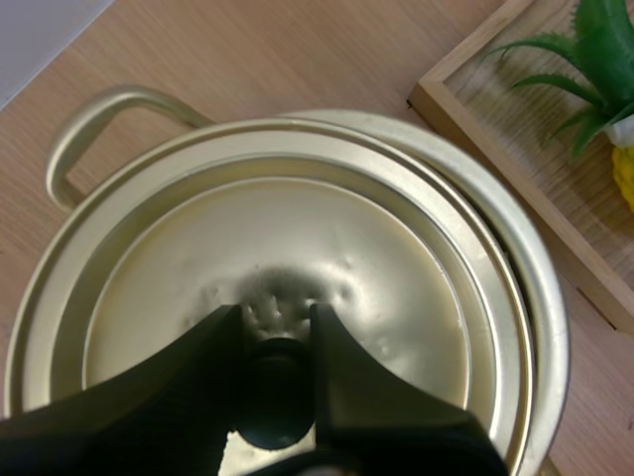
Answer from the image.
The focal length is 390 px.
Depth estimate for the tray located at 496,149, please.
17.4 centimetres
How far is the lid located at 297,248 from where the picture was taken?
13.9 centimetres
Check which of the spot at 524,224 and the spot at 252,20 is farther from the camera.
the spot at 252,20
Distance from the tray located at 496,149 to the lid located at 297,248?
10.4 centimetres
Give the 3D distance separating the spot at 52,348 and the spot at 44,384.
1.2 centimetres
